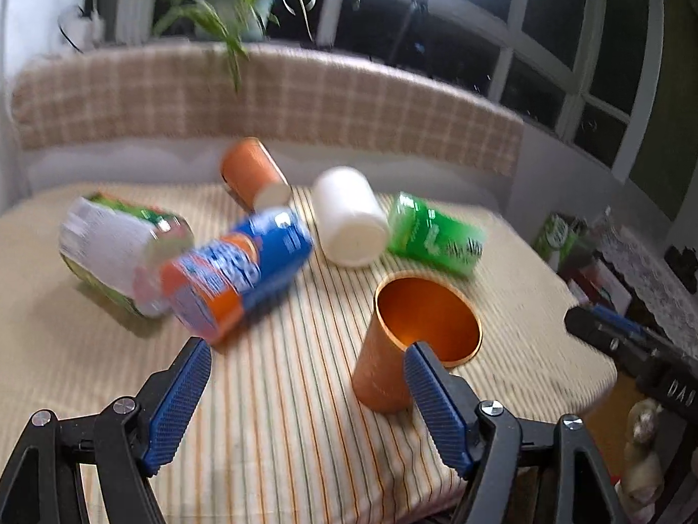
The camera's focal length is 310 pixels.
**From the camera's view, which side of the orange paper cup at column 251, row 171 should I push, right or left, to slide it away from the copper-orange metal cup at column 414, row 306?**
Right

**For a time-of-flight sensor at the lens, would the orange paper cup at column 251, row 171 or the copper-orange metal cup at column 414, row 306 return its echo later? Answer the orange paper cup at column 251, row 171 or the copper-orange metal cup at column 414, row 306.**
The orange paper cup

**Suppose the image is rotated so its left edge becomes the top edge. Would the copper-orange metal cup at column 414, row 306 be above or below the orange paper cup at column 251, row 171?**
Below

